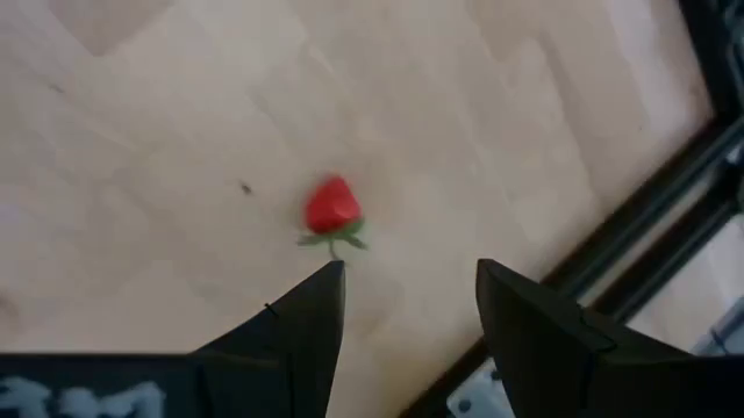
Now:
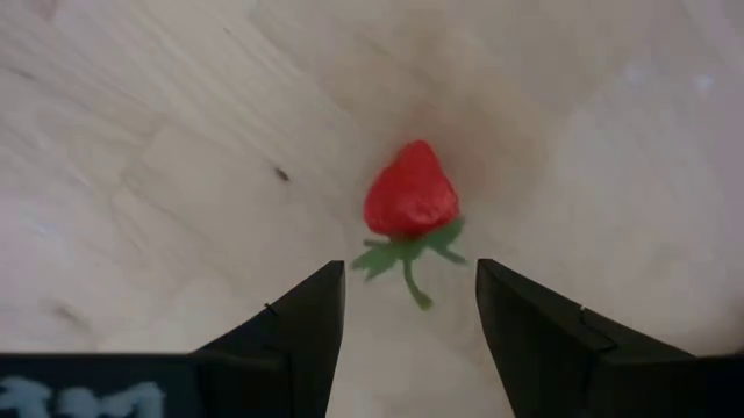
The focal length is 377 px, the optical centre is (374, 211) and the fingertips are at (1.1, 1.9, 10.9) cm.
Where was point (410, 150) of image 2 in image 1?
[333, 181]
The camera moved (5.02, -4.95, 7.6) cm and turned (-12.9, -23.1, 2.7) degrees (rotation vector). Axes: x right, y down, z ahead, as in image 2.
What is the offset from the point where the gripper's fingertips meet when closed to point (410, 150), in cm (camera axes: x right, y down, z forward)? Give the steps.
In image 1: (333, 181)
Lens distortion: small
With the camera's turn undone = (333, 181) rotated by (12.9, 23.1, -2.7) degrees = (487, 87)
Shift in x = 487 − 410 = 77 px
Pixels from centre = 487 − 374 = 113 px
Depth = (focal length × move right − pixels from centre × move ahead) / shift = (377 × 5.02 − 113 × 7.6) / 77 = (1892.54 − 858.8) / 77 = 1033.74 / 77 = 13.4 cm
Right of the camera = (x − centre x) × depth / focal length = (410 − 374) × 13.4 / 377 = 1.3 cm
Down from the camera = (y − centre y) × depth / focal length = (150 − 211) × 13.4 / 377 = -2.2 cm
Offset = (right, down, depth) − fingertips = (1.3, -2.2, 13.4) − (1.1, 1.9, 10.9) = (0.2, -4.1, 2.5) cm
Would the fingertips close on that exact spot? no
